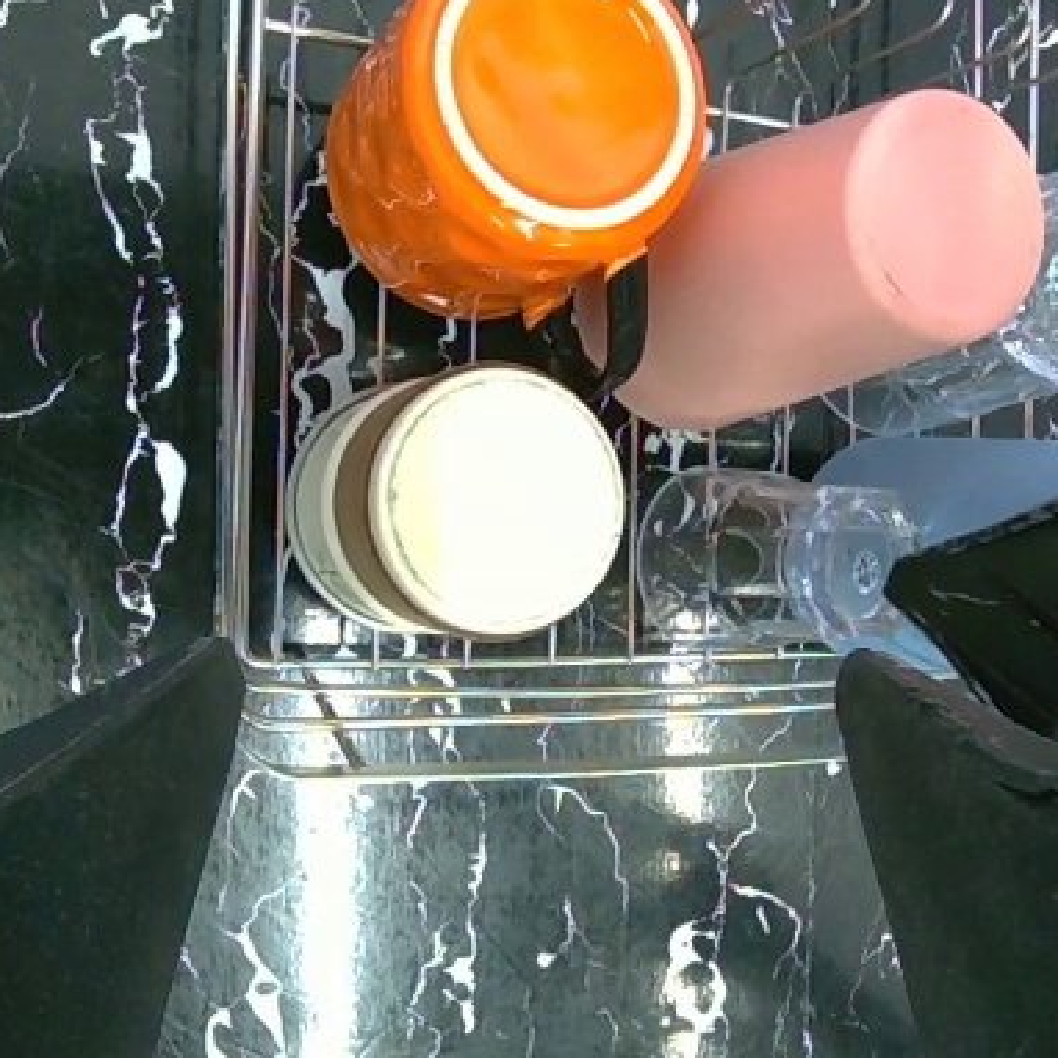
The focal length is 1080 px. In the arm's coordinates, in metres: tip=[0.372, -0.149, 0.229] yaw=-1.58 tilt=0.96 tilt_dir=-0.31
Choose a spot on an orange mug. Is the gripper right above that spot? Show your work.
Orange mug: at (513, 137)
Spot straight below the gripper: (284, 615)
Gap right in the picture: about 0.034 m
Gap up in the picture: about 0.119 m
Picture right, in the arm's axes = (cos(yaw), sin(yaw)) = (cos(-1.58), sin(-1.58)) = (-0.009, -1.000)
Picture up, in the arm's axes = (-sin(yaw), cos(yaw)) = (1.000, -0.009)
Move = gap right * picture right + gap up * picture up = 0.034 * (-0.009, -1.000) + 0.119 * (1.000, -0.009) = (0.119, -0.035) m
Goal = tip + move = (0.372, -0.149) + (0.119, -0.035) = (0.491, -0.184) m
Length of the move = sqrt(0.119^2 + (-0.035)^2) = 0.124 m
Lined up (within 0.02 m)? 0.124 >= 0.02, so no
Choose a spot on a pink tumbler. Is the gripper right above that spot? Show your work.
Pink tumbler: at (854, 247)
Spot straight below the gripper: (284, 615)
Gap right in the picture: about 0.102 m
Gap up in the picture: about 0.090 m
Picture right, in the arm's axes = (cos(yaw), sin(yaw)) = (cos(-1.58), sin(-1.58)) = (-0.009, -1.000)
Picture up, in the arm's axes = (-sin(yaw), cos(yaw)) = (1.000, -0.009)
Move = gap right * picture right + gap up * picture up = 0.102 * (-0.009, -1.000) + 0.090 * (1.000, -0.009) = (0.089, -0.103) m
Goal = tip + move = (0.372, -0.149) + (0.089, -0.103) = (0.461, -0.252) m
Length of the move = sqrt(0.089^2 + (-0.103)^2) = 0.136 m
Lined up (within 0.02 m)? 0.136 >= 0.02, so no
